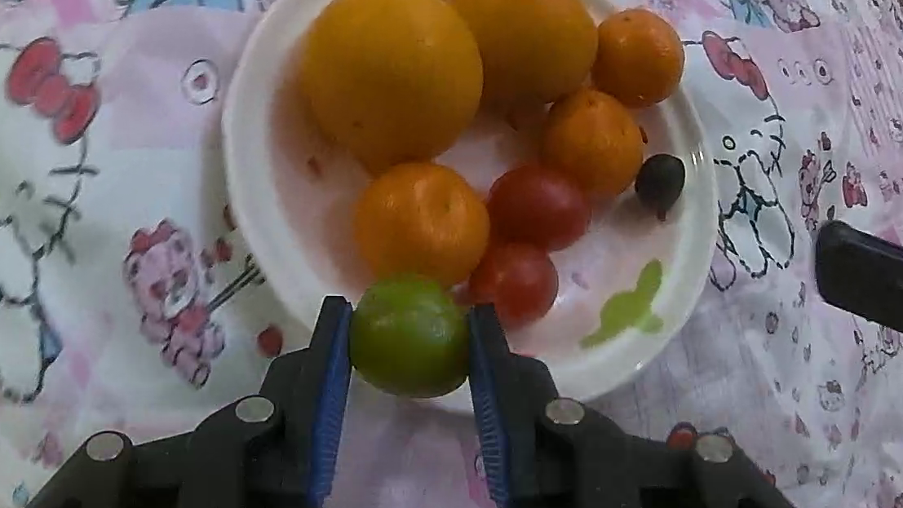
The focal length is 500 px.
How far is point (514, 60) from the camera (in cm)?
17.3
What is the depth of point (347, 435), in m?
0.15
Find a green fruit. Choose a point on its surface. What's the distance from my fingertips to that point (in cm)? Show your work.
Where the fingertips would meet: pixel (406, 320), depth ~ 13.1 cm
Green fruit: pixel (405, 329), depth ~ 11.1 cm
Forward = object depth - fingertip depth = 11.1 - 13.1 = -2.0 cm
Right of the fingertips ~ 0.0 cm
Down from the fingertips ~ -0.3 cm
Straight-line distance = sqrt(forward**2 + right**2 + down**2) = sqrt((-2.0)**2 + 0.0**2 + (-0.3)**2) = 2.0 cm
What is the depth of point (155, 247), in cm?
14.7
